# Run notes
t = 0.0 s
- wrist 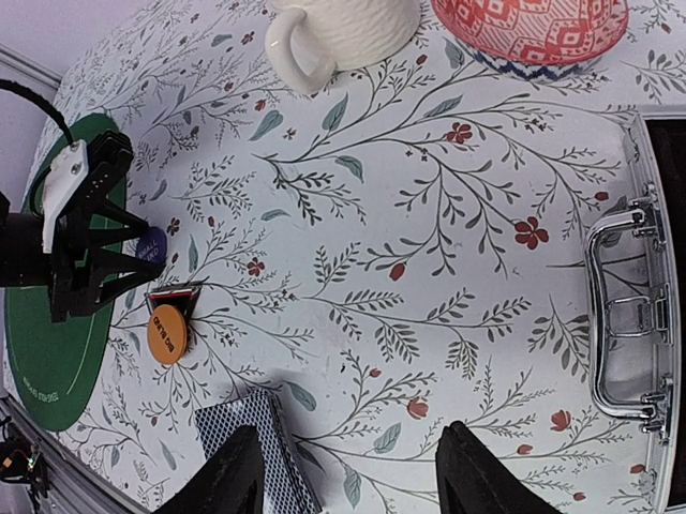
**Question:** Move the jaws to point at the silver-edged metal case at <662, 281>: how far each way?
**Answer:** right 6.0 inches; up 0.8 inches

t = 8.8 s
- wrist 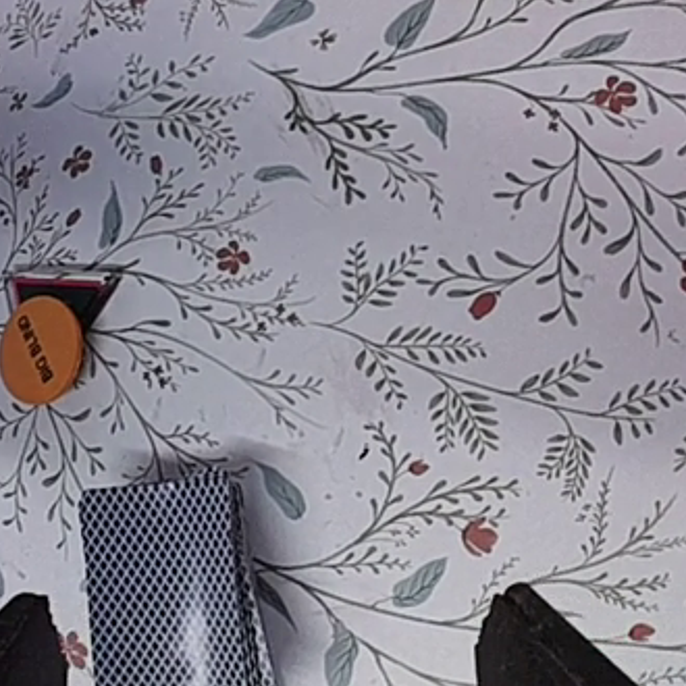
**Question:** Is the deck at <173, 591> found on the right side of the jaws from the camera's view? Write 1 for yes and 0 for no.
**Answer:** 0

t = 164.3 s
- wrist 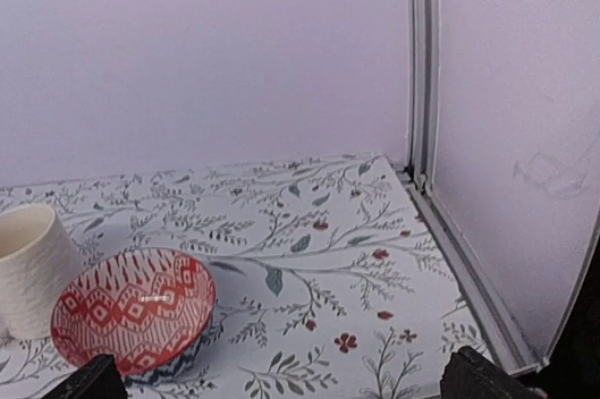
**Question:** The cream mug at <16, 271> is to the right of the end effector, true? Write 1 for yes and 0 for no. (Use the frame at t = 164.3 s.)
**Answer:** 0

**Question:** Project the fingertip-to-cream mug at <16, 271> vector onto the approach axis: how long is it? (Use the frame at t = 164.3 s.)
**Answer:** 5.0 inches

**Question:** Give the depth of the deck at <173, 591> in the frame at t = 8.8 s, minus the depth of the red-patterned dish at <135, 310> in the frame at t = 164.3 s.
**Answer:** -2.0 inches

